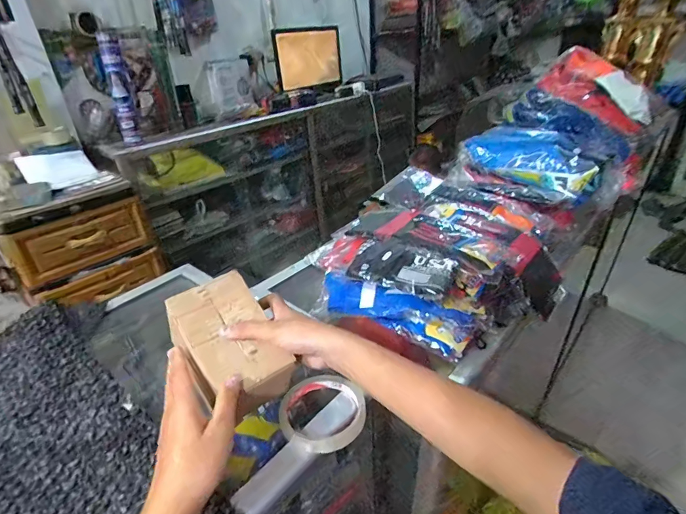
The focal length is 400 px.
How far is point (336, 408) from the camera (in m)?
0.423
